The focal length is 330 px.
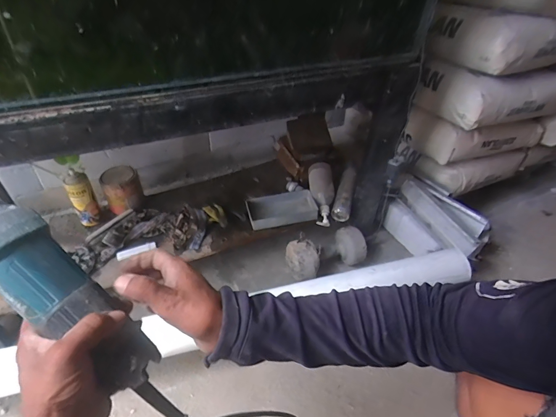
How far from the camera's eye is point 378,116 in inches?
32.89

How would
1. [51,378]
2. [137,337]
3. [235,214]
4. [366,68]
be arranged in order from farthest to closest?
1. [235,214]
2. [366,68]
3. [137,337]
4. [51,378]

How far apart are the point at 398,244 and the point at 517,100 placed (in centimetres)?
49.7

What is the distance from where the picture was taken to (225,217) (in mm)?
978

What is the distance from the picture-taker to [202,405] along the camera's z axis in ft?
2.35

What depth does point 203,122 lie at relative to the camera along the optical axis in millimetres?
642

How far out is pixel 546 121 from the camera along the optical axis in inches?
42.54

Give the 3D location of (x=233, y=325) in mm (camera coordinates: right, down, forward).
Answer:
(-41, 109, 309)

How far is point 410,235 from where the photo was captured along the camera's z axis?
1.04 meters

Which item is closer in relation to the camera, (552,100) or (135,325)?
(135,325)

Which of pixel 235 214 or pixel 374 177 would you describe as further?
pixel 235 214

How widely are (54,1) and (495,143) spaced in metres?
1.14

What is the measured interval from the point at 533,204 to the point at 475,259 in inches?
16.17

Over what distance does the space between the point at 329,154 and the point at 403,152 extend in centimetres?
29.5

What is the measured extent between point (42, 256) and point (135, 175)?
0.75m

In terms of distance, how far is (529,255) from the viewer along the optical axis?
107.5 cm

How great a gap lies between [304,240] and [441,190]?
45.5 centimetres

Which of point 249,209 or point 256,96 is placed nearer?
point 256,96

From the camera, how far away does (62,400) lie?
25.3 centimetres

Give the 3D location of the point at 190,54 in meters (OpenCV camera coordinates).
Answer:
(-0.151, -0.265, 0.566)

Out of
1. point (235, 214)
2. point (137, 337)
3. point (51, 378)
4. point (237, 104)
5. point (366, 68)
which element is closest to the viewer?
point (51, 378)

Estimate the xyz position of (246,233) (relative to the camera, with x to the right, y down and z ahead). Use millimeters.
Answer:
(-93, 72, 962)

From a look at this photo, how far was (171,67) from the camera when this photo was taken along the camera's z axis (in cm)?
56.5
